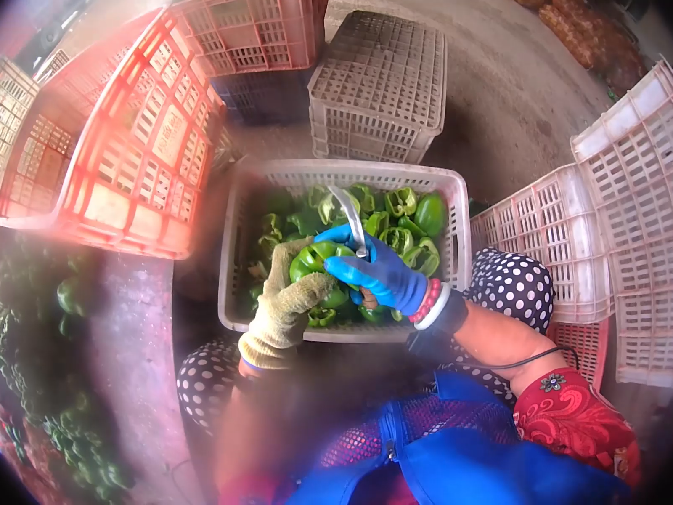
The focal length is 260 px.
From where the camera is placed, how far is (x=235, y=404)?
0.270 m

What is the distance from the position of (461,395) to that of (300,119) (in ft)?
2.945

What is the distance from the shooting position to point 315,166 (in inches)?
20.06

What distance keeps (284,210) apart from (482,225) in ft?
1.775

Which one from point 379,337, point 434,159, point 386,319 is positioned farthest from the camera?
point 434,159

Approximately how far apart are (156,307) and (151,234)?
182 millimetres

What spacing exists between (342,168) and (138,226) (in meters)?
0.395

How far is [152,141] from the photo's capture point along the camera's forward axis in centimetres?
25.2

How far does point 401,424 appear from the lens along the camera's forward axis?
0.236 metres

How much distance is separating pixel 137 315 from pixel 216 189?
35.0 cm

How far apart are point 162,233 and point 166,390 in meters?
0.314

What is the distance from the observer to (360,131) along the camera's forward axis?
24.15 inches

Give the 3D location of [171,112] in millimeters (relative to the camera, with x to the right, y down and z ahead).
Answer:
(-248, -205, 286)

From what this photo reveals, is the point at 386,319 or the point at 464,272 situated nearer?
the point at 464,272

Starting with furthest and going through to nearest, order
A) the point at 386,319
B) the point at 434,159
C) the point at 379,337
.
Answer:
1. the point at 434,159
2. the point at 386,319
3. the point at 379,337

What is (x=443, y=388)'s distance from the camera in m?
0.291

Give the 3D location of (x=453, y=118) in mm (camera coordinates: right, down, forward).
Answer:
(464, -515, 838)

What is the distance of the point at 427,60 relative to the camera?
555 millimetres

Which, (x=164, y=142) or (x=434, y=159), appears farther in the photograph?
(x=434, y=159)

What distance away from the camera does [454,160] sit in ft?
2.749

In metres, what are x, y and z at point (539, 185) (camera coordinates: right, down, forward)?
(0.412, -0.127, 0.391)

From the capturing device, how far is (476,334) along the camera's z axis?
283mm
